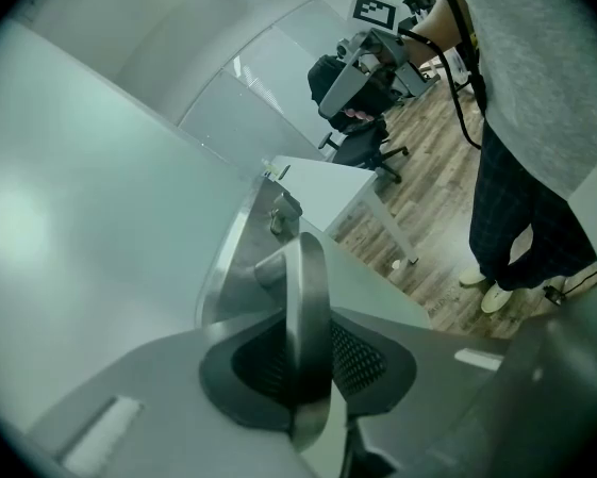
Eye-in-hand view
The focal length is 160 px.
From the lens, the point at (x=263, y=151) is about 230cm away.
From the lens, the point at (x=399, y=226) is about 104cm away.
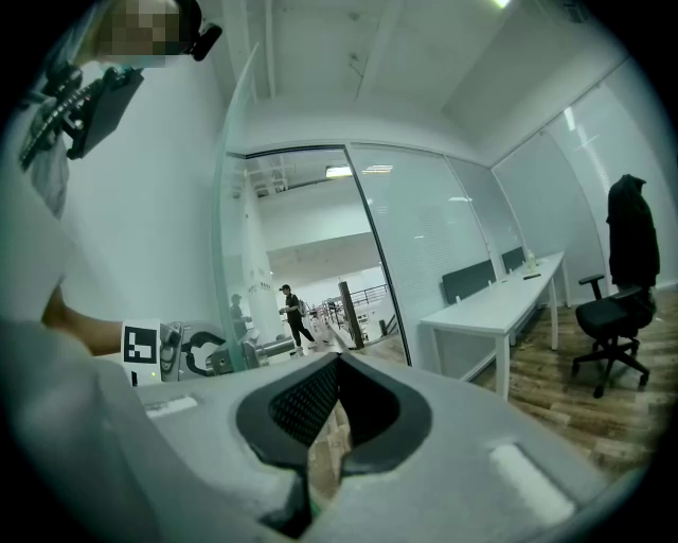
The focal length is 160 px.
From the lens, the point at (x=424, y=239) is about 116cm away.
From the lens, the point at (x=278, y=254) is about 298cm away.
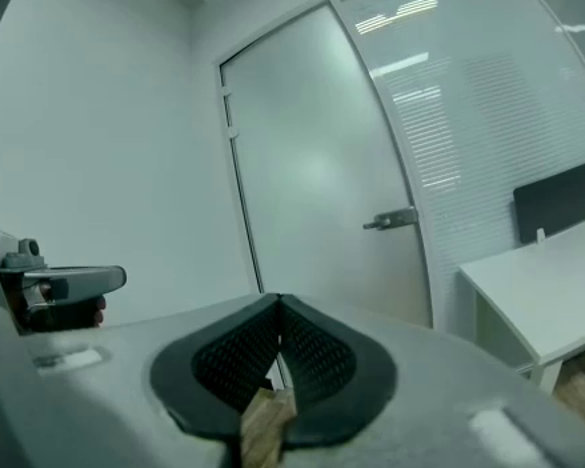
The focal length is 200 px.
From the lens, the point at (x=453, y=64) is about 56cm away.
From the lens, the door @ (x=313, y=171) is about 94cm away.
